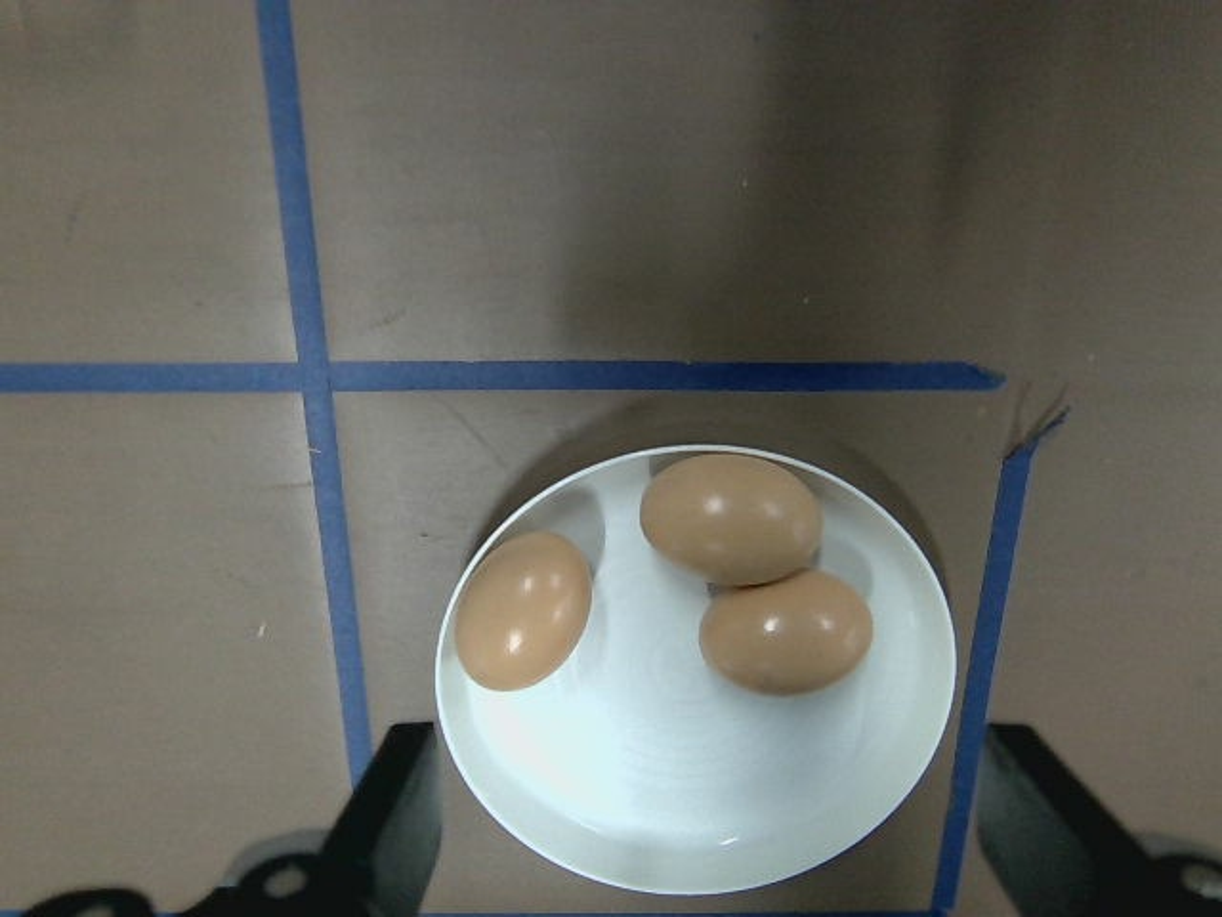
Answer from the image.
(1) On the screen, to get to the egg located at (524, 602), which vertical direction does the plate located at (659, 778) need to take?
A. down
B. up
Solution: B
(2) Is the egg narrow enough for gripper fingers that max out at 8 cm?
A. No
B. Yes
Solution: B
